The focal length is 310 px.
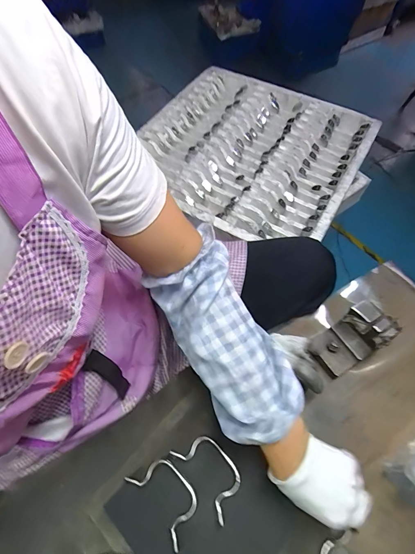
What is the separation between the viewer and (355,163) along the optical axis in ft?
2.47

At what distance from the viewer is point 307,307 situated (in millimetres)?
496

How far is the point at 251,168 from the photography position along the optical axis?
79.1 centimetres

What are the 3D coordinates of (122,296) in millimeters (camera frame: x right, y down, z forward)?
(-134, 31, 489)

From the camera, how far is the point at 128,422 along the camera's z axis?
0.43 metres

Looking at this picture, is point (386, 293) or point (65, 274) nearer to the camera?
point (65, 274)

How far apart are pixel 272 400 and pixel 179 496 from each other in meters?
0.17

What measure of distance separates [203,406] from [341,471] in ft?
0.61

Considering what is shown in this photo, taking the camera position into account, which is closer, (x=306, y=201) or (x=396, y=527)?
(x=396, y=527)

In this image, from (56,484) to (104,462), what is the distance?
64mm

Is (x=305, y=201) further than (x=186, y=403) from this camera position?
Yes

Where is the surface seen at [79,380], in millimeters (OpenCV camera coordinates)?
(-160, 128, 385)

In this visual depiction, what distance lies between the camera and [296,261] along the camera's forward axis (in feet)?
1.65

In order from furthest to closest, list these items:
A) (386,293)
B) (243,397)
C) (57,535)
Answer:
1. (386,293)
2. (57,535)
3. (243,397)

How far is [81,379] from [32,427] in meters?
0.07

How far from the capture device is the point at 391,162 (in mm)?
1945

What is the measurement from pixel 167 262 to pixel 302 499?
0.29m

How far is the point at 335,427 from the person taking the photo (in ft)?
1.39

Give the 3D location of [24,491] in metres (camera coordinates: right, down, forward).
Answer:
(-0.238, 0.279, 0.401)

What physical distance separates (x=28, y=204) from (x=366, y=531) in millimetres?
502

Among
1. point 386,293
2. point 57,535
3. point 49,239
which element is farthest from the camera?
point 386,293

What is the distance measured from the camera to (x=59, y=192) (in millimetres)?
235

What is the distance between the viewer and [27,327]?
0.23 meters
